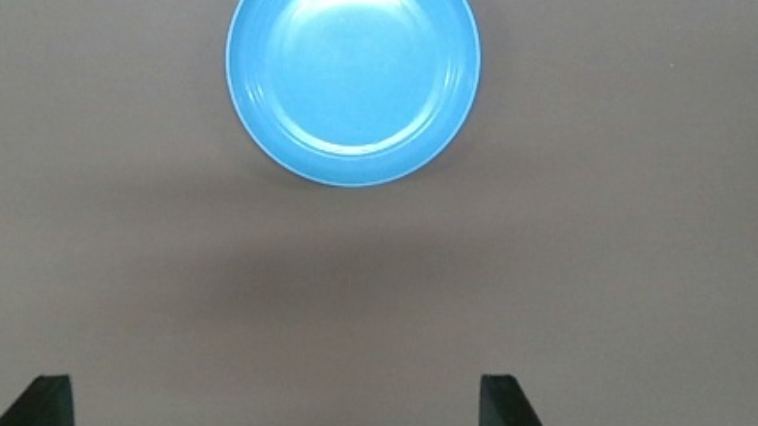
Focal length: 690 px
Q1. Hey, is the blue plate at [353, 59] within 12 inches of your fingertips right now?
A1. no

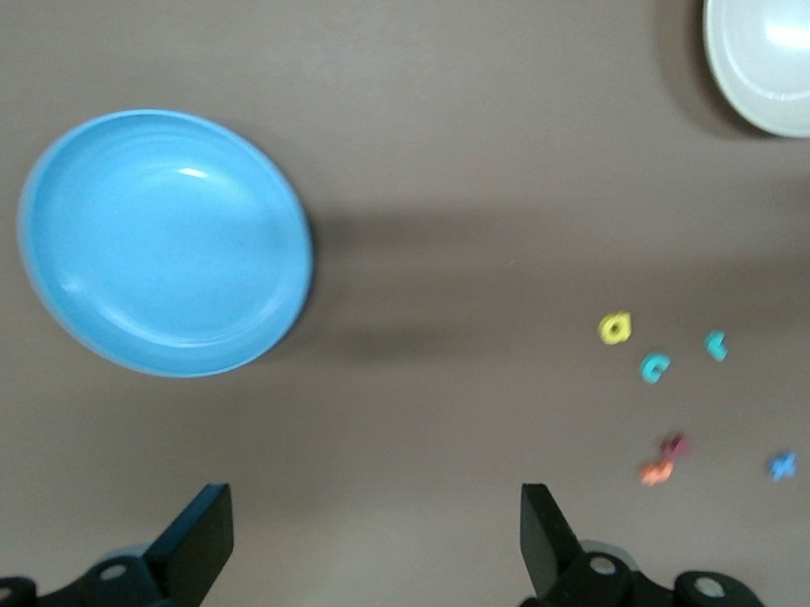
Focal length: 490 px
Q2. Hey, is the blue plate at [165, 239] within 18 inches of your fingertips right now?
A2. yes

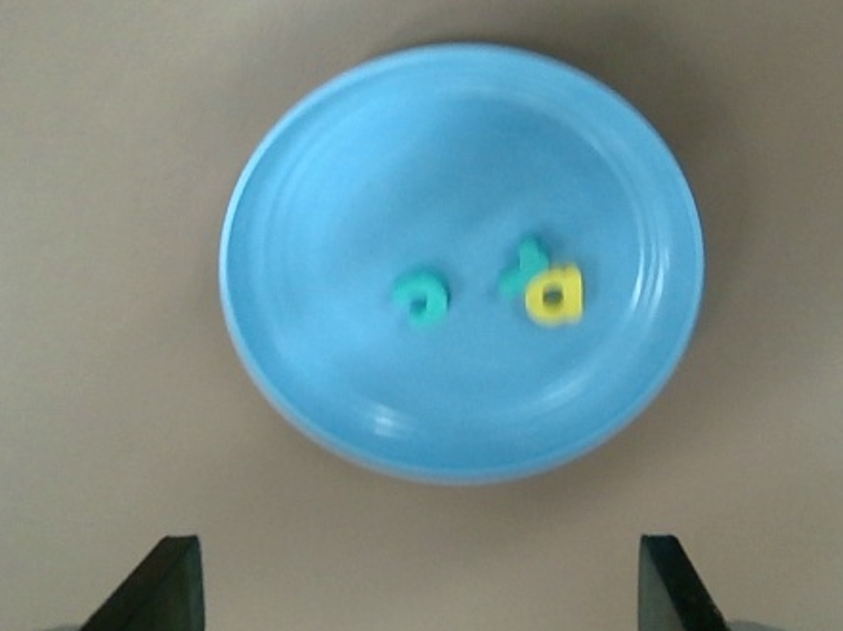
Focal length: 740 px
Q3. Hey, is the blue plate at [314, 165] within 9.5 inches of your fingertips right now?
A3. yes

